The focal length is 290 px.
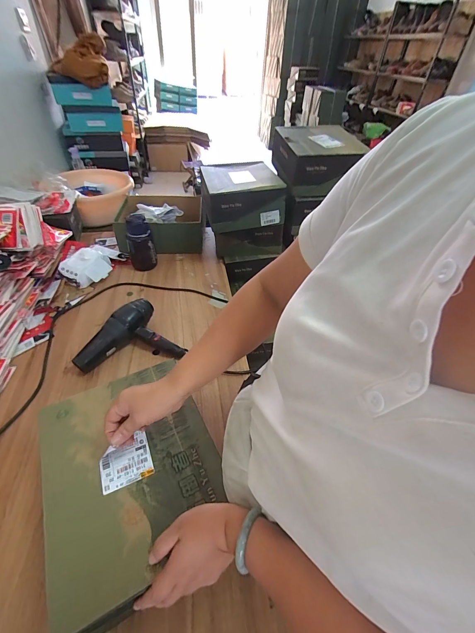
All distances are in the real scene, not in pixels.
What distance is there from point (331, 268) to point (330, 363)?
80mm

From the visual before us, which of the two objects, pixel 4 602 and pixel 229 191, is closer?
pixel 4 602

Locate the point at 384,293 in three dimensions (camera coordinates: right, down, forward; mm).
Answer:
(98, -16, 190)

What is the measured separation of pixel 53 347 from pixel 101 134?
1.70 m

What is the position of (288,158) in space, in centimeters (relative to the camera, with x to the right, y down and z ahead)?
(17.1, -52.8, 95.8)

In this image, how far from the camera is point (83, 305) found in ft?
2.94

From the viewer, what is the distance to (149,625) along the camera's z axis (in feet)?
1.33

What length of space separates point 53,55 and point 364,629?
270.9 centimetres

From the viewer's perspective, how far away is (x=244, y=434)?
0.40 meters

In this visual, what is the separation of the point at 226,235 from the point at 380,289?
883mm

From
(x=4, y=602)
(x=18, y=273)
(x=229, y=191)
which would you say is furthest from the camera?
(x=229, y=191)

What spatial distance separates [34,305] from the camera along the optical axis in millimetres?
851

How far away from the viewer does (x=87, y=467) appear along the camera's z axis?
446mm

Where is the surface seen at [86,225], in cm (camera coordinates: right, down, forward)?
(-72.8, -43.7, 138.0)

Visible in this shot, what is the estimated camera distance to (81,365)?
0.71 m

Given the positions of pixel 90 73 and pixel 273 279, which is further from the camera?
pixel 90 73

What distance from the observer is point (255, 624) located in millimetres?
412

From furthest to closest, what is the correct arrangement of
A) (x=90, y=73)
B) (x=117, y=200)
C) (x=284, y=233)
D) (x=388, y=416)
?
(x=90, y=73) > (x=117, y=200) > (x=284, y=233) > (x=388, y=416)

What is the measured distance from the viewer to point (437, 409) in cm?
14.9

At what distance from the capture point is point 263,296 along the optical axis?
410 millimetres

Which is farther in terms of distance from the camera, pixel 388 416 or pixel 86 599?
pixel 86 599

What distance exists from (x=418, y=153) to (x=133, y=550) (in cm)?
52.3

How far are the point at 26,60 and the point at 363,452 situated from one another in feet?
7.77
